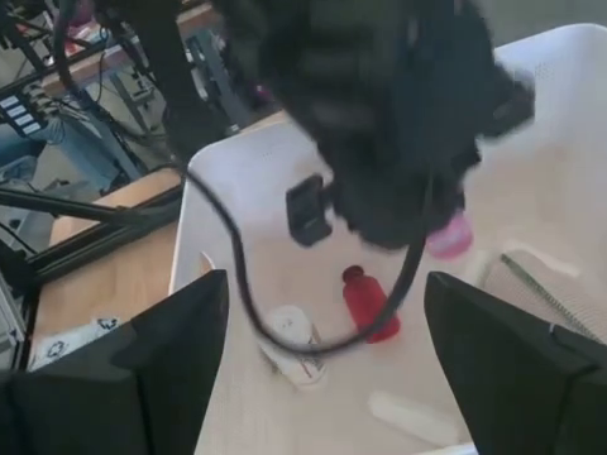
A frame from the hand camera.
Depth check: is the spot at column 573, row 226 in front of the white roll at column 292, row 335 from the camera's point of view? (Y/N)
N
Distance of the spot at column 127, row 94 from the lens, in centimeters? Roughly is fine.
roughly 242 centimeters
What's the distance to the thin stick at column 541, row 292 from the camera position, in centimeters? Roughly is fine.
roughly 39 centimeters
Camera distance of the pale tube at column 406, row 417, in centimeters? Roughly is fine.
roughly 37 centimeters
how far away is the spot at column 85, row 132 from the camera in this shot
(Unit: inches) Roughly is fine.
roughly 83 inches
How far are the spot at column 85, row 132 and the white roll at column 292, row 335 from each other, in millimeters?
roughly 2166 millimeters
